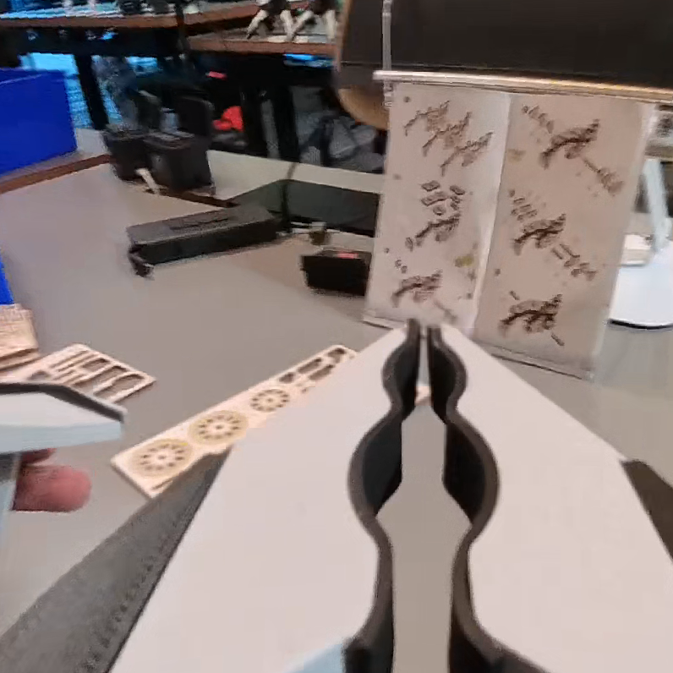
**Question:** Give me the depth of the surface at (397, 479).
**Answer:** It's roughly 0.115 m from the lens.

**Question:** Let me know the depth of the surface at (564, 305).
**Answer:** About 0.410 m from the camera.

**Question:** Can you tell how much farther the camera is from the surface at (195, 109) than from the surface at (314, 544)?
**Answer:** Close to 0.776 m.

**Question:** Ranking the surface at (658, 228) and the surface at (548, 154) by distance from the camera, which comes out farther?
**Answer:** The surface at (658, 228), it's more distant.

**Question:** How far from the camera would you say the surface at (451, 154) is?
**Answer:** It's roughly 0.456 m from the lens.

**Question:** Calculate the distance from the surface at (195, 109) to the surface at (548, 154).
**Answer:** It comes to 0.548 m.

